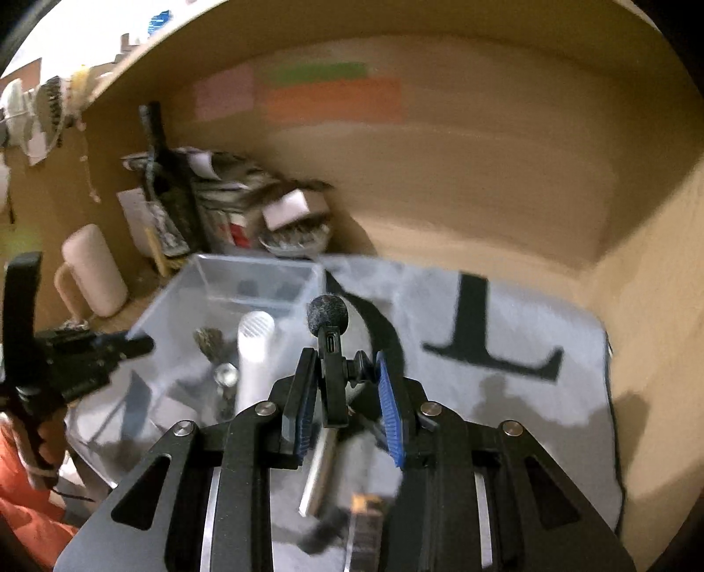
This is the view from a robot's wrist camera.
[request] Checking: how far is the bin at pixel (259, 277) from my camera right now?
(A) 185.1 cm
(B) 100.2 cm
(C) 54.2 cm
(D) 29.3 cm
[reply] (D) 29.3 cm
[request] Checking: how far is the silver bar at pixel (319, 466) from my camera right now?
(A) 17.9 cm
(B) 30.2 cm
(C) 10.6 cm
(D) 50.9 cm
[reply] (A) 17.9 cm
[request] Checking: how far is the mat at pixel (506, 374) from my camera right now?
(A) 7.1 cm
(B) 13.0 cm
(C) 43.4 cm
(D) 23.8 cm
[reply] (D) 23.8 cm
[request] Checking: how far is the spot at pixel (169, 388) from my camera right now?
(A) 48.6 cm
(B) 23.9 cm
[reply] (B) 23.9 cm
